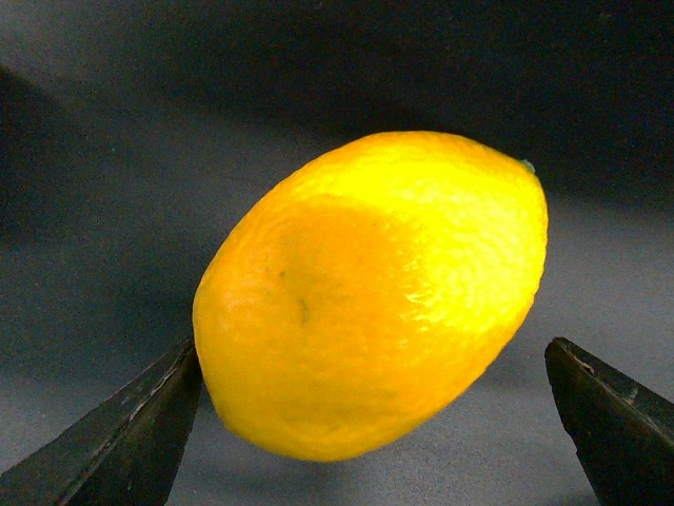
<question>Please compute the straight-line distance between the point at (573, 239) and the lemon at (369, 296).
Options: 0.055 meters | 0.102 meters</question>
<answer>0.102 meters</answer>
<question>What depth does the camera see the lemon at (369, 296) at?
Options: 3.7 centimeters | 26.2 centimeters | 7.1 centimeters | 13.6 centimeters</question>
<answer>7.1 centimeters</answer>
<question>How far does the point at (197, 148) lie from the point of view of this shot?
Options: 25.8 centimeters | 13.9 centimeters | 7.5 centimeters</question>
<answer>13.9 centimeters</answer>
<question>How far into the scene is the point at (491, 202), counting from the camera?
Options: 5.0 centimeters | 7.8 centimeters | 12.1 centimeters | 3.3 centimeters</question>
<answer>7.8 centimeters</answer>
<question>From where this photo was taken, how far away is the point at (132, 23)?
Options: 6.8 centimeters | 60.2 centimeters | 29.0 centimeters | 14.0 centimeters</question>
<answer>14.0 centimeters</answer>
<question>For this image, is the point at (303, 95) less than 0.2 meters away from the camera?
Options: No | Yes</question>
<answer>Yes</answer>
